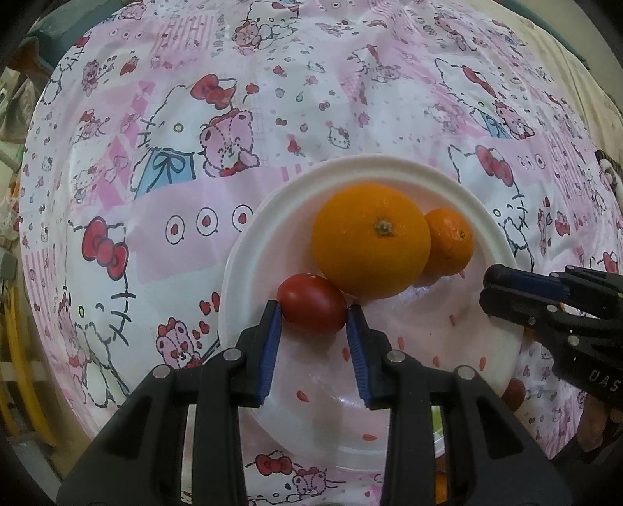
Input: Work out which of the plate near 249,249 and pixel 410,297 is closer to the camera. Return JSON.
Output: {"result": "plate near 249,249"}
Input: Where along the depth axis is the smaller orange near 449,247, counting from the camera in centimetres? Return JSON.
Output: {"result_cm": 12.3}
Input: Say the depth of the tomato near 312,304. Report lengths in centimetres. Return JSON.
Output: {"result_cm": 11.3}
